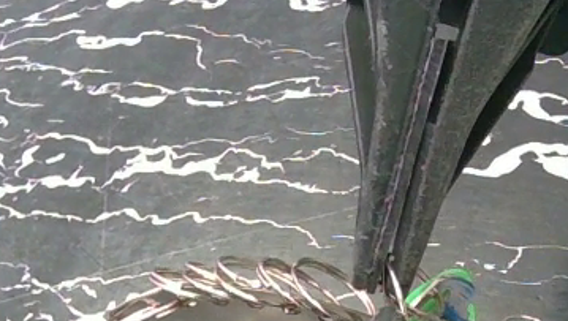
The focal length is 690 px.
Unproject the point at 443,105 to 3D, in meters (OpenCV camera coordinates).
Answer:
(0.031, -0.011, 0.130)

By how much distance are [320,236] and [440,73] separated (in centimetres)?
22.2

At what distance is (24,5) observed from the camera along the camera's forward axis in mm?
592

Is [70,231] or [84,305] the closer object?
[84,305]

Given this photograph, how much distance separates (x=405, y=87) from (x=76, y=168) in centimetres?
33.8

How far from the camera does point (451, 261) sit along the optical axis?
31.0 cm

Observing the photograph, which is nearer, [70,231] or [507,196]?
[507,196]

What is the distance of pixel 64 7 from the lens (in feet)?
1.880

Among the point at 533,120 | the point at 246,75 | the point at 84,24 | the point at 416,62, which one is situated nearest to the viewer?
the point at 416,62

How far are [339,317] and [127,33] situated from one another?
405 mm

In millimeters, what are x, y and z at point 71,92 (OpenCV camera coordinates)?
(-135, -43, 492)

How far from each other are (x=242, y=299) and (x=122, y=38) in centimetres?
38.5

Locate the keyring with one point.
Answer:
(238, 287)

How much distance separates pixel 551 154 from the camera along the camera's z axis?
1.098ft

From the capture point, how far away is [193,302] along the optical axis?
0.174 m

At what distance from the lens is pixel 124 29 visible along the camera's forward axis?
52.8 cm

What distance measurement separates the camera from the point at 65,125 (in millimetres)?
468

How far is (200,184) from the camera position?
395 millimetres
